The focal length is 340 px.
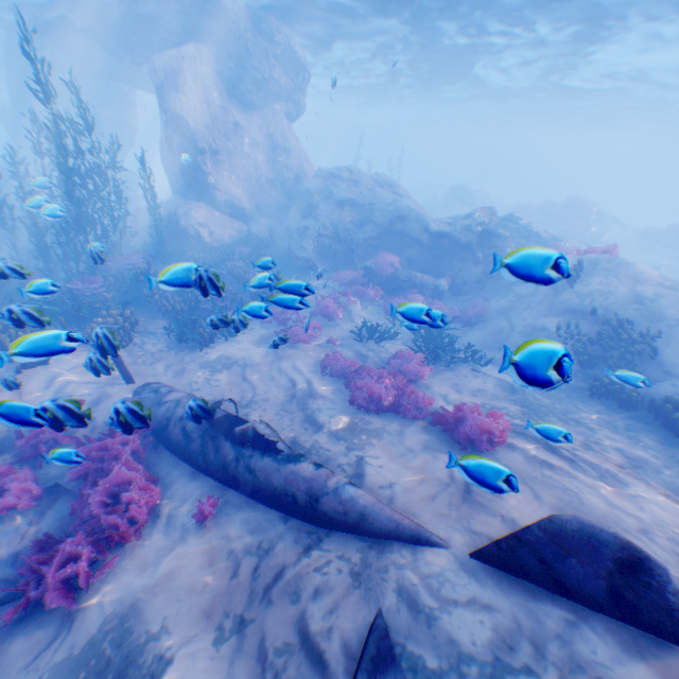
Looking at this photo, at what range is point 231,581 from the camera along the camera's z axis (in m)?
4.51

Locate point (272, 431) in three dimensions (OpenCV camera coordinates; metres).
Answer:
(-1.25, 1.70, 6.29)

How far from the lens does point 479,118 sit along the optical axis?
48250 mm

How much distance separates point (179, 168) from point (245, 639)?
20195 millimetres

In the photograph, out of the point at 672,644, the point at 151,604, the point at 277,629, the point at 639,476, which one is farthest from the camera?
the point at 639,476

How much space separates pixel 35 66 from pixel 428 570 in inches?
619

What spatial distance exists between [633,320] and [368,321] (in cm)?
856

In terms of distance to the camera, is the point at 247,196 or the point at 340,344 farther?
the point at 247,196

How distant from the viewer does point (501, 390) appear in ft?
32.4

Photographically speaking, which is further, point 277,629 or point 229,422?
point 229,422

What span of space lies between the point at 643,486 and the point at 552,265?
16.3ft

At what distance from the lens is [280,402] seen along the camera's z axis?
360 inches

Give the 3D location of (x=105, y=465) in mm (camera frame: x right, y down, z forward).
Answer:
(-4425, 2378, 6422)

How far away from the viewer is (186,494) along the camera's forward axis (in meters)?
6.20

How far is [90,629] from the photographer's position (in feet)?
13.9

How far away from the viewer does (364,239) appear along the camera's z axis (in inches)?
679

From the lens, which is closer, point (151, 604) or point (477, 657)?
point (477, 657)

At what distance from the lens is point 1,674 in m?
4.06

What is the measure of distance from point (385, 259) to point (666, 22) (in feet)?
58.3

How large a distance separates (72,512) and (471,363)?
435 inches

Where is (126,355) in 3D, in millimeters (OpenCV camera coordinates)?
(-6618, 512, 10562)

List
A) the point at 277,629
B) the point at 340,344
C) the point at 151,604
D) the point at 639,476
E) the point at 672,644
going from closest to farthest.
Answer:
the point at 672,644
the point at 277,629
the point at 151,604
the point at 639,476
the point at 340,344

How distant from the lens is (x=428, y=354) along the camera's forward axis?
473 inches
